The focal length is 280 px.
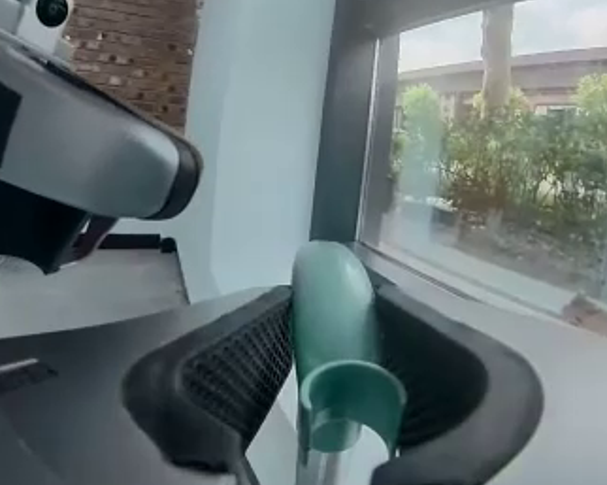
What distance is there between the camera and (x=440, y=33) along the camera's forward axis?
1.500 ft

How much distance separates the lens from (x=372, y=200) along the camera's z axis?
0.752 meters

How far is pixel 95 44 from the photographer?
1.092 metres

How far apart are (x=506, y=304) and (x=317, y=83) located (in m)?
0.631

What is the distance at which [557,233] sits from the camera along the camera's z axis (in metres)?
0.367

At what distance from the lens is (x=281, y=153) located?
25.36 inches

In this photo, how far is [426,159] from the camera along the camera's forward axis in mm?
579

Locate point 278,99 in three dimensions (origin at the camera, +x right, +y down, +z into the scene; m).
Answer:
(-0.065, -0.319, 0.588)

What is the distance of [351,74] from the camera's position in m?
0.607

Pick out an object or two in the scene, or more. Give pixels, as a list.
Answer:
- green grip (330,329)

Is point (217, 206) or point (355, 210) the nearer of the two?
point (217, 206)

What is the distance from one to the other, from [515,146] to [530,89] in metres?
0.104

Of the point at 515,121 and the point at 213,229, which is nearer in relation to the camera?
the point at 515,121

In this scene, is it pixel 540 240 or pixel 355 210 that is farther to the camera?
pixel 355 210

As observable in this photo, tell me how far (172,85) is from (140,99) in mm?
194

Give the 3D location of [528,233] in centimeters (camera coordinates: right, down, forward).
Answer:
(37.9, 0.9, 41.1)

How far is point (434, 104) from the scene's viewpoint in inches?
20.71

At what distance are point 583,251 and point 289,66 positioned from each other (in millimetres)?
684
